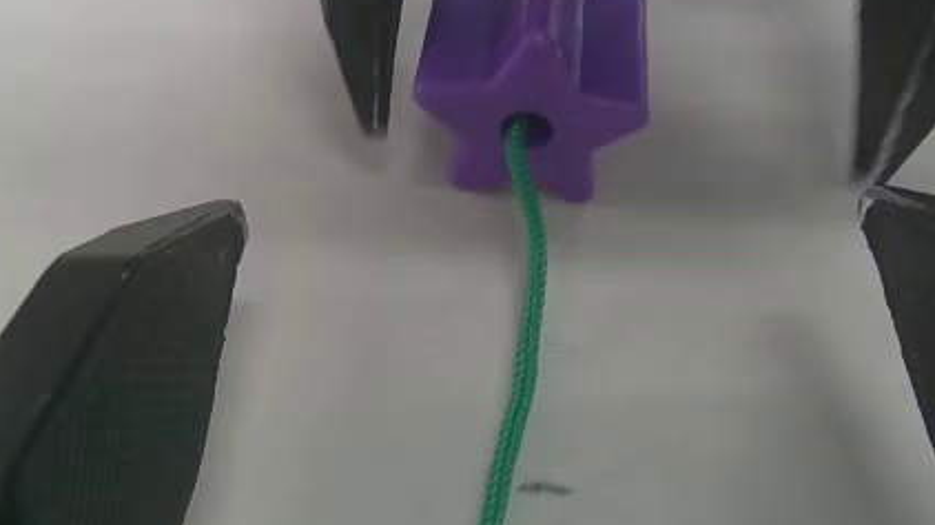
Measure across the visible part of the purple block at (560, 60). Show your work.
Real span ≈ 3.1 cm
Edges: (424, 45), (646, 70)
Apparent span = √((646 - 424)² + (70 - 45)²) = 223 px
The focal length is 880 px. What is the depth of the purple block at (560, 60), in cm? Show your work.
Depth = focal length × real span / apparent span = 880 × 3.1 / 223 = 12.2 cm
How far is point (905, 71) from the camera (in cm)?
11.8
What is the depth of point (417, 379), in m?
0.110
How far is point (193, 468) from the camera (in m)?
0.084
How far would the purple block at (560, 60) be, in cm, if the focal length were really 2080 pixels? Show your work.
Depth = focal length × real span / apparent span = 2080 × 3.1 / 223 = 28.9 cm
